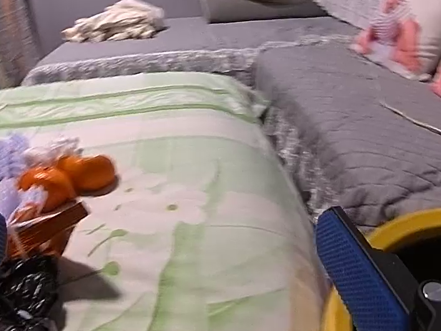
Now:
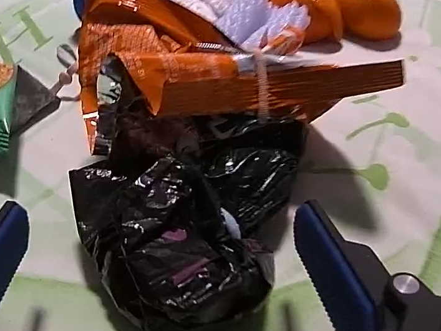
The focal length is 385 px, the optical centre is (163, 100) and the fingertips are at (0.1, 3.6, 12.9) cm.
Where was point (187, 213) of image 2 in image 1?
out of view
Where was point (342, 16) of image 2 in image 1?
[71, 181]
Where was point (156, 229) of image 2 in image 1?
out of view
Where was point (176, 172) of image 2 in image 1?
out of view
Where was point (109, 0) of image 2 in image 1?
out of view
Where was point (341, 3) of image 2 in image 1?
[69, 173]
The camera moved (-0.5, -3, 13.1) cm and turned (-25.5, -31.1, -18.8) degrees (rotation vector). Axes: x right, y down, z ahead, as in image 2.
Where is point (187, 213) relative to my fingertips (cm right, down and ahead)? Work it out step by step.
Same point in image 1: out of view, so can't triangulate
Depth by eye ~ 12.3 cm
Right of the camera = (x - centre x) * depth / focal length = (187 - 163) * 12.3 / 385 = 0.8 cm
Down from the camera = (y - centre y) * depth / focal length = (213 - 100) * 12.3 / 385 = 3.6 cm
Offset = (right, down, depth) - fingertips = (0.8, 3.6, 12.3) - (0.1, 3.6, 12.9) = (0.7, 0.0, -0.6) cm
Would the fingertips close on that exact spot? yes
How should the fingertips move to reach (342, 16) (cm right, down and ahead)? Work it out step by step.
Same point in image 1: (71, 181)
Lens distortion: too large to triangulate
Depth by eye ~ 26.1 cm
Right of the camera ~ 13.4 cm
Down from the camera ~ -6.3 cm
Offset = (right, down, depth) - fingertips = (13.4, -6.3, 26.1) - (0.1, 3.6, 12.9) = (13.3, -9.9, 13.2) cm
Would the fingertips close on that exact spot? no
